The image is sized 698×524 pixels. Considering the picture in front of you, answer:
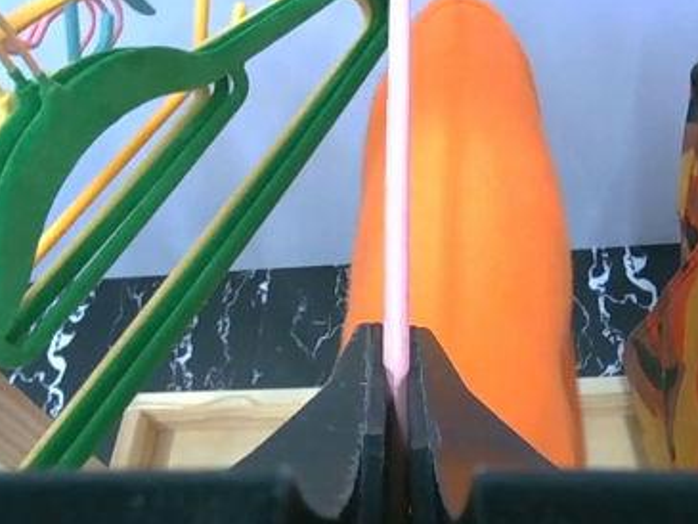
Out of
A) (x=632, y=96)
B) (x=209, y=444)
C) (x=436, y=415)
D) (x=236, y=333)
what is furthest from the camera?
(x=236, y=333)

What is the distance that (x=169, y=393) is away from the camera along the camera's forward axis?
69.4 centimetres

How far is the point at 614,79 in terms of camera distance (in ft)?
1.96

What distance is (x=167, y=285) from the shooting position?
0.36m

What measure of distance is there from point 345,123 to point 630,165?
0.27 metres

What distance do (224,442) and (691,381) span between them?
43.4cm

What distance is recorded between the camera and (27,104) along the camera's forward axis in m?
0.25

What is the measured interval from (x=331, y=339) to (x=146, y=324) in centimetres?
42.2

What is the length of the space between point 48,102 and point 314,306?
21.63 inches

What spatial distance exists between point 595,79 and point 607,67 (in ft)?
0.04

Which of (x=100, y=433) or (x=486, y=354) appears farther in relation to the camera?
(x=100, y=433)

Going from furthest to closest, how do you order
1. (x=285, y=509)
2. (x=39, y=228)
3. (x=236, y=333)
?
(x=236, y=333) > (x=39, y=228) > (x=285, y=509)

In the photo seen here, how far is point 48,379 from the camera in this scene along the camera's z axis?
791mm

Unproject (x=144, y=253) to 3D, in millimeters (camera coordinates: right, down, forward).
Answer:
(-219, -10, 824)

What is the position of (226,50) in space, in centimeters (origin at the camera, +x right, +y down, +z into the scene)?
(-5.1, -8.8, 31.4)

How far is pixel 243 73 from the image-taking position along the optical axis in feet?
1.07

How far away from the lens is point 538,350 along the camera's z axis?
0.676 ft

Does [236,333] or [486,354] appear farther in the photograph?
[236,333]

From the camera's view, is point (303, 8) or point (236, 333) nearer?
point (303, 8)

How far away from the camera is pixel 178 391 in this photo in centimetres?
75.6

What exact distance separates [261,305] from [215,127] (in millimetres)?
489

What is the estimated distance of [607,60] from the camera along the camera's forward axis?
582mm

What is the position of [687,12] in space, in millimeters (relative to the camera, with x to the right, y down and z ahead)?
(255, -188, 541)
